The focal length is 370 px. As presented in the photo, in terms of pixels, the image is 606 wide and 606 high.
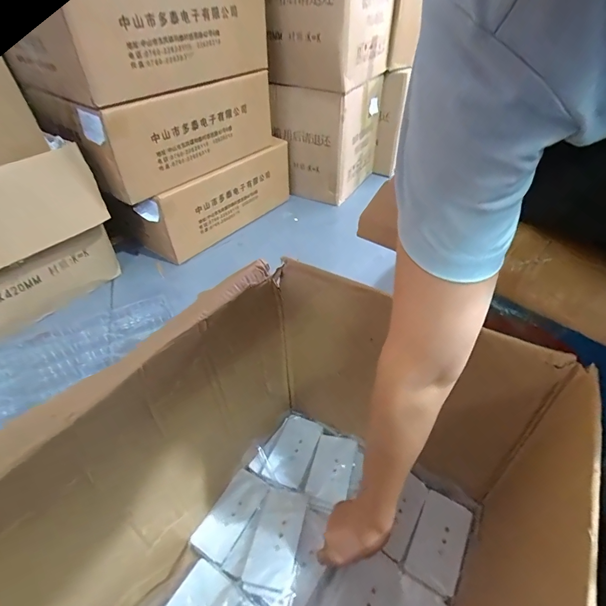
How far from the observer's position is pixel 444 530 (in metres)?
0.594

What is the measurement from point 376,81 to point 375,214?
108.4 centimetres

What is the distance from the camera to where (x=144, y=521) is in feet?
1.680

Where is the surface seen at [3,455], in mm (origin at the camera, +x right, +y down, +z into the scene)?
(-265, 135, 325)

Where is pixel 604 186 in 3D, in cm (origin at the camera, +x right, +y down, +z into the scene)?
(24.7, -9.6, 30.1)

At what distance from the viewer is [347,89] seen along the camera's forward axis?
121.5 centimetres

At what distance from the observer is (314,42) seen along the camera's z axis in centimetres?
113.0

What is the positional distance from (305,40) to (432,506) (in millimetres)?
1277

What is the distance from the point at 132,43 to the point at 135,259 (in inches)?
23.39

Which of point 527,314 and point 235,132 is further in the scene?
point 235,132

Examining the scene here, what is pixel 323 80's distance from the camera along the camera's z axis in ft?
3.935

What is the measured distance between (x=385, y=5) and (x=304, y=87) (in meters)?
0.362

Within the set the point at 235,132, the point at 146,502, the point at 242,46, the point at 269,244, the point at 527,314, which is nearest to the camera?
the point at 527,314

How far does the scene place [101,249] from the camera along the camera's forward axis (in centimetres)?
103.3

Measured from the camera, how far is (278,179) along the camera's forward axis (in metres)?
1.408

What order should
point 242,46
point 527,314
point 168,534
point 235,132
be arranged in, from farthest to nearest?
point 235,132
point 242,46
point 168,534
point 527,314

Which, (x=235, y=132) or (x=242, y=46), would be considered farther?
(x=235, y=132)

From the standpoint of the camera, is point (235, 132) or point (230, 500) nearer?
point (230, 500)

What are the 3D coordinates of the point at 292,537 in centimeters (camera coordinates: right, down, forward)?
(-1.6, 36.5, 57.2)

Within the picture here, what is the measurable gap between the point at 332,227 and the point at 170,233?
62.1 centimetres

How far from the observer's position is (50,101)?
0.918 m

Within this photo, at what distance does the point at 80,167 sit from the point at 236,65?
0.528m

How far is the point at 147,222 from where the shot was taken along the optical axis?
1115 mm
